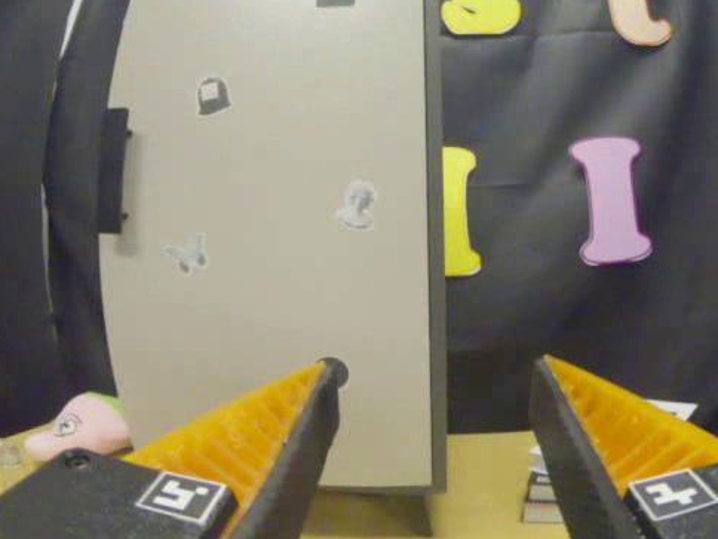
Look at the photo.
the spot at (x=622, y=202) depth estimate (inches):
32.8
the spot at (x=607, y=251) camera distance (inches):
33.4
the spot at (x=66, y=288) depth (inches):
41.4
the spot at (x=662, y=196) camera range (inches):
32.2
sensor-to-spot at (x=712, y=213) distance (inches):
31.1
